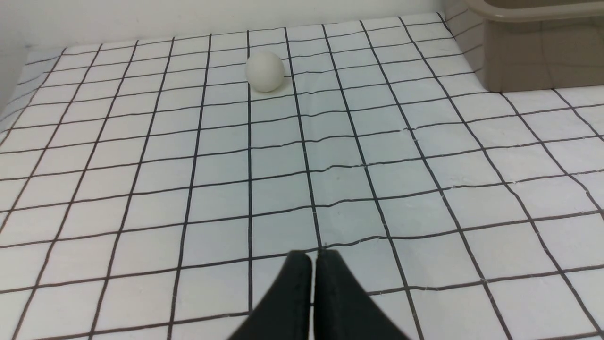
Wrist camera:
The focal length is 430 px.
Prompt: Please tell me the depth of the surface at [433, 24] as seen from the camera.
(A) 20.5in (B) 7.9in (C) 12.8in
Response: A

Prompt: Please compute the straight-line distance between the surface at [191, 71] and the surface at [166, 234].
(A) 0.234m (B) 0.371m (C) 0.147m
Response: A

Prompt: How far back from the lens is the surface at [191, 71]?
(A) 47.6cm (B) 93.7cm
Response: A

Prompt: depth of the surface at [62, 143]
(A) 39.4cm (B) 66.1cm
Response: A

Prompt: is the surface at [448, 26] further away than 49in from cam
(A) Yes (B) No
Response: B

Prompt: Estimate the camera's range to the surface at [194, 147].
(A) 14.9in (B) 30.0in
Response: A

